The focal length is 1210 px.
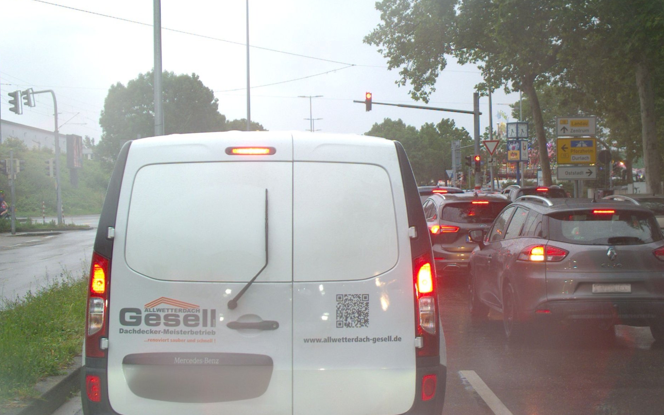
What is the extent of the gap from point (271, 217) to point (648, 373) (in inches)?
262

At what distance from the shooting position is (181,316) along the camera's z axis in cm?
552

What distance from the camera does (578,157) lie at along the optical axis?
43.5 metres

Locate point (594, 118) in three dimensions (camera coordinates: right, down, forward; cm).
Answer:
(941, -317, 4343)

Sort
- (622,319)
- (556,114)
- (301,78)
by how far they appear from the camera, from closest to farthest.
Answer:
(301,78) < (622,319) < (556,114)

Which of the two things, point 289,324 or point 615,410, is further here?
point 615,410

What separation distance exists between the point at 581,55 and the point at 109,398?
3452cm

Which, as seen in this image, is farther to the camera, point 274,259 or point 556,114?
point 556,114

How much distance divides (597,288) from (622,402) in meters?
1.09

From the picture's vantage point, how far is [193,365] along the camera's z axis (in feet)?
18.0

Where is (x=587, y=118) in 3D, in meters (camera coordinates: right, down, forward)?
(9.13, -3.17, 43.45)

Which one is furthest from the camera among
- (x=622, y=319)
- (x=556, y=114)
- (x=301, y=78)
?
(x=556, y=114)

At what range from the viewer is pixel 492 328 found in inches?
216

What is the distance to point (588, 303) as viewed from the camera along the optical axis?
1128 cm

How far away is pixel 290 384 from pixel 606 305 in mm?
6485

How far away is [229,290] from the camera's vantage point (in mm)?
5483

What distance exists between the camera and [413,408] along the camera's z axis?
551 cm

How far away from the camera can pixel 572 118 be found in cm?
4349

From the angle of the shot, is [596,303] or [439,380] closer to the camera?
[439,380]

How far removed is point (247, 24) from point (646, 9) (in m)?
30.7

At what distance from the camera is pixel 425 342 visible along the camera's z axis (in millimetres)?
5517

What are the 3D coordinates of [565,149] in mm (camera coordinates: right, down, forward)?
(8335, -2055, 43412)

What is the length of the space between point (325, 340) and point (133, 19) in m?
1.69
